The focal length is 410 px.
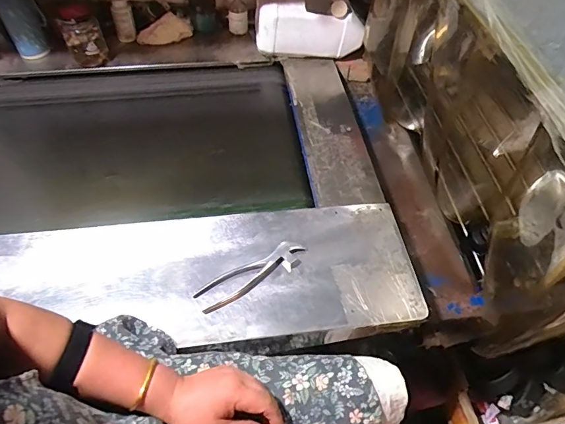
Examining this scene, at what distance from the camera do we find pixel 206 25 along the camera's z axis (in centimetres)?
105.9

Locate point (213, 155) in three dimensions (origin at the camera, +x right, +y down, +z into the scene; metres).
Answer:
(-0.144, -0.119, 0.848)

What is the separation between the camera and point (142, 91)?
3.125 feet

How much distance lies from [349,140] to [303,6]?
1.159ft

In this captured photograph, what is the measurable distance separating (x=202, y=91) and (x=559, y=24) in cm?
72.0

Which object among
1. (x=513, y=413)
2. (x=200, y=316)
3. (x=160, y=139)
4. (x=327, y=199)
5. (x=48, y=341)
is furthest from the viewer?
(x=513, y=413)

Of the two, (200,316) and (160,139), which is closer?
(200,316)

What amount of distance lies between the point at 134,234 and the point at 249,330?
25.7cm

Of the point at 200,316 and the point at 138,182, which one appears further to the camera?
the point at 138,182

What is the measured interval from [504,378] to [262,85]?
2.971ft

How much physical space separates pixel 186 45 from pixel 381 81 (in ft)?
1.68

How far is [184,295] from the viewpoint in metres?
0.64

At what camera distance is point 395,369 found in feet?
1.81

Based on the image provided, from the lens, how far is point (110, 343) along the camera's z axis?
1.537 ft

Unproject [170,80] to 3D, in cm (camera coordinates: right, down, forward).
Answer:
(-27.4, -32.3, 98.5)

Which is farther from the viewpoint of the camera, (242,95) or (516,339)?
(242,95)

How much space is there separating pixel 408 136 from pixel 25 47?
928 mm

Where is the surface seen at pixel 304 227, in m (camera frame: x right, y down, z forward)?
(0.038, 0.027, 0.712)

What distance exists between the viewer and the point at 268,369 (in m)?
0.54

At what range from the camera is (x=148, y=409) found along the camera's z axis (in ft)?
1.50

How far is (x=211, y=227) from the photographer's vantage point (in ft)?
2.29

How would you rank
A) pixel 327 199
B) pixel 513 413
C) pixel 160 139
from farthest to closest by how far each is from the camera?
1. pixel 513 413
2. pixel 160 139
3. pixel 327 199

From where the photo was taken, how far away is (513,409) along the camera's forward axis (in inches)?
38.36
